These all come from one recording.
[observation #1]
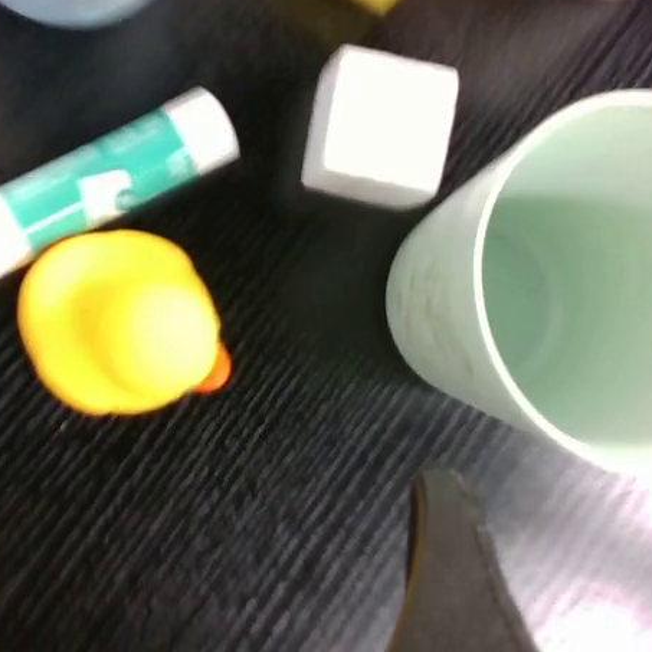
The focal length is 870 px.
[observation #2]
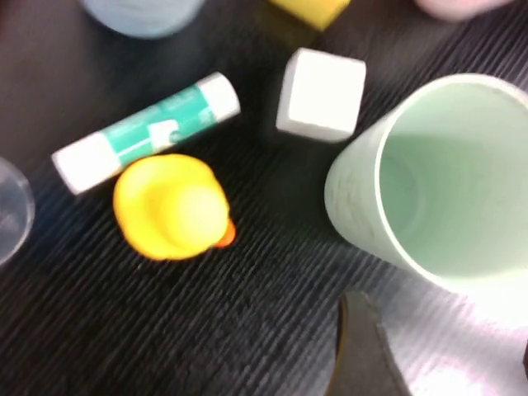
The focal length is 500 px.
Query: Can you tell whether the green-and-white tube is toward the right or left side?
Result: left
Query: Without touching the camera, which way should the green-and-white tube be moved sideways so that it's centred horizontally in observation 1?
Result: right
